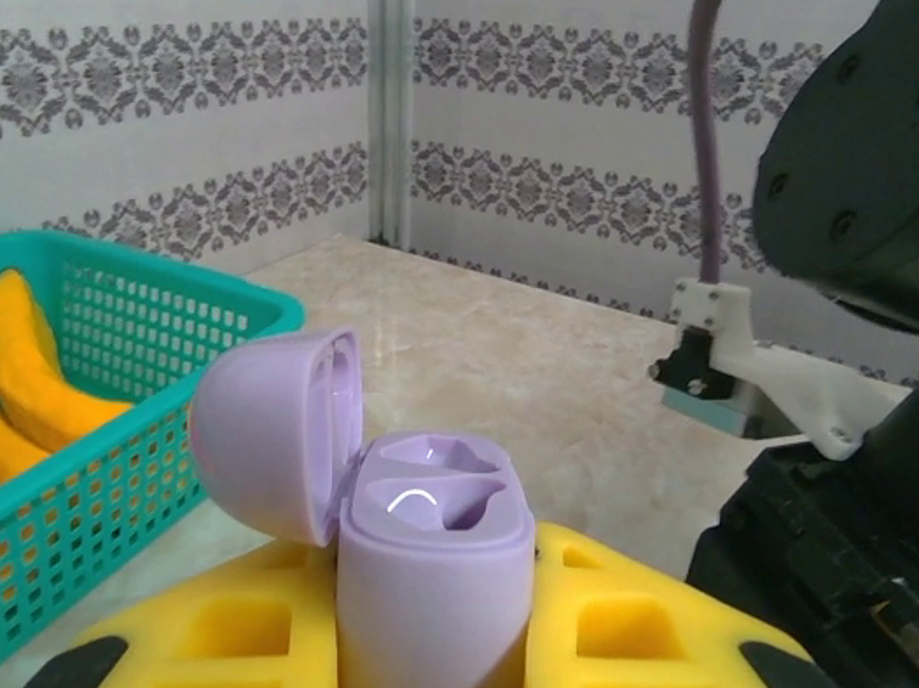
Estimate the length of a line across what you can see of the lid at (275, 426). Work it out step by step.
True size ≈ 2.0 cm
Edge pixels: (273, 338), (279, 537)
Size in pixels = √((279 − 273)² + (537 − 338)²) = 199 px
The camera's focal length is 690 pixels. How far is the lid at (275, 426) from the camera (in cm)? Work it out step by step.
Distance from the camera = focal length × true size / size in pixels = 690 × 2.0 / 199 = 6.9 cm
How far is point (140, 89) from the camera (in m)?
0.548
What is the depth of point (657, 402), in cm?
50.5
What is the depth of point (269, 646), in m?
0.071
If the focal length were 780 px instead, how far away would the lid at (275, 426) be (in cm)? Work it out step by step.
Distance from the camera = focal length × true size / size in pixels = 780 × 2.0 / 199 = 7.8 cm
